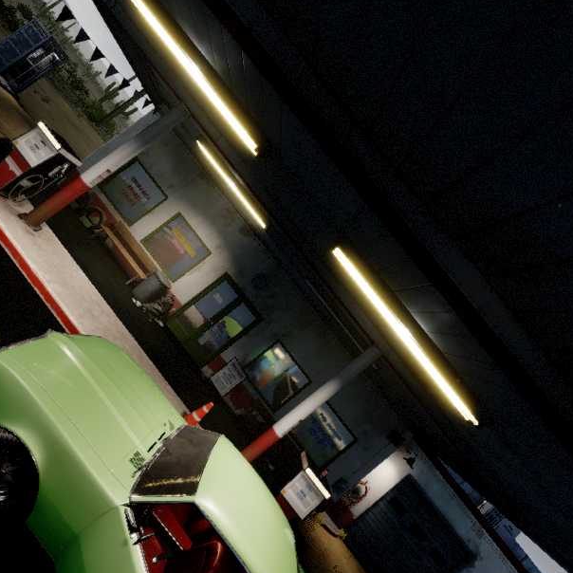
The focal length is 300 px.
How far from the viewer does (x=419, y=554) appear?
33.7 ft

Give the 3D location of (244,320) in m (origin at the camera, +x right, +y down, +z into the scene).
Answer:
(-1.36, 1.09, 9.72)

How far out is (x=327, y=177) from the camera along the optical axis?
130 inches

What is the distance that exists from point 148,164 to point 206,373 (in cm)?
701

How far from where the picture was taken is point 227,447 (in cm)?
379

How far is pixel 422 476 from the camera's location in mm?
10318

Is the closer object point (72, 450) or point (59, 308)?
point (72, 450)

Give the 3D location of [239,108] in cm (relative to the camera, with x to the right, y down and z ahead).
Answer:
(-62, -235, 407)

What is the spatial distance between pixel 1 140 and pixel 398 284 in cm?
787

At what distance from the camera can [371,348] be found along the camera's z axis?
590 cm

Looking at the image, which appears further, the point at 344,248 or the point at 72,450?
the point at 344,248

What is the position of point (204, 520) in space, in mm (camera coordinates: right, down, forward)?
(-972, 2775, 3523)

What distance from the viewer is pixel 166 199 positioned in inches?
387

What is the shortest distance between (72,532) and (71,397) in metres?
1.07

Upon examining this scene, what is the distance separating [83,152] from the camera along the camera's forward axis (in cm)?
1757

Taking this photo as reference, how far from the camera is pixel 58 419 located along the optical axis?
2.52 metres

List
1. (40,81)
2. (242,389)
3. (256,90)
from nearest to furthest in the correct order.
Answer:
(256,90), (242,389), (40,81)

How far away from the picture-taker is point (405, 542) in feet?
33.7

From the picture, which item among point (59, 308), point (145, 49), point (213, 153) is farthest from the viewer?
point (213, 153)

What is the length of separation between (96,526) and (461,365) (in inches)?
154

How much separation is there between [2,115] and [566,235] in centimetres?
1421

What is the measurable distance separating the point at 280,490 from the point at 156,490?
11.1ft

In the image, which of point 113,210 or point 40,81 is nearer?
point 113,210
